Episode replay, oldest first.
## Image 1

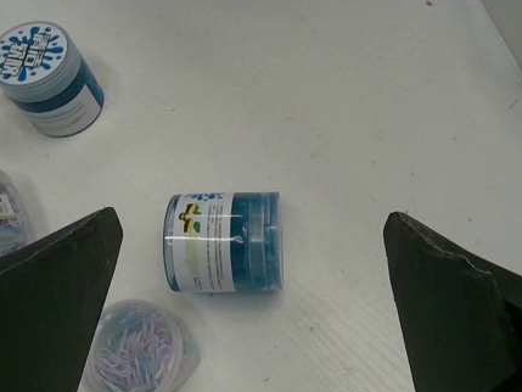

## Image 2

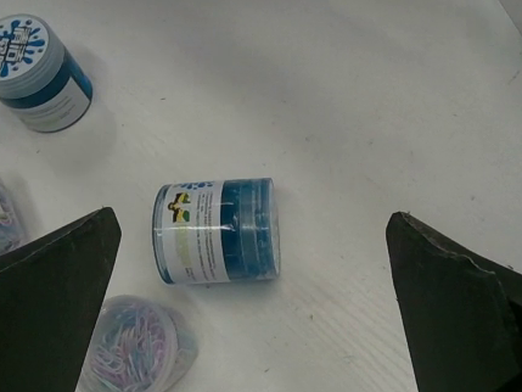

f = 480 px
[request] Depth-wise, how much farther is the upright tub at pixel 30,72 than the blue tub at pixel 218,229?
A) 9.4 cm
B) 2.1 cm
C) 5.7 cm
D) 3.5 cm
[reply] C) 5.7 cm
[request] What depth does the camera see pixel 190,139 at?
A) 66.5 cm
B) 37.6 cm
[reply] B) 37.6 cm
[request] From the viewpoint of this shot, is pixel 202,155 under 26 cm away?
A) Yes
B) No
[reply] B) No
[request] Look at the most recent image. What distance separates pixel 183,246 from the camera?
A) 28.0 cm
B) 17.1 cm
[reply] A) 28.0 cm
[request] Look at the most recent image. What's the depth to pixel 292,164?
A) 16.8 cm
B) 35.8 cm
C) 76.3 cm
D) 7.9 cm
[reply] B) 35.8 cm
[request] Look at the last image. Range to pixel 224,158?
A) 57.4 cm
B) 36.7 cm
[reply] B) 36.7 cm
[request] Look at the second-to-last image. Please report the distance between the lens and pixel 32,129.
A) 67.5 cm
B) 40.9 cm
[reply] B) 40.9 cm
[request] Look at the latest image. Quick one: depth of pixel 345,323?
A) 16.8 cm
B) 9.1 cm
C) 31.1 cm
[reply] C) 31.1 cm
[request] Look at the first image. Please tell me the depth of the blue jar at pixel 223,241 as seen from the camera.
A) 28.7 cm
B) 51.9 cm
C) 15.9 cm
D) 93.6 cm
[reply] A) 28.7 cm
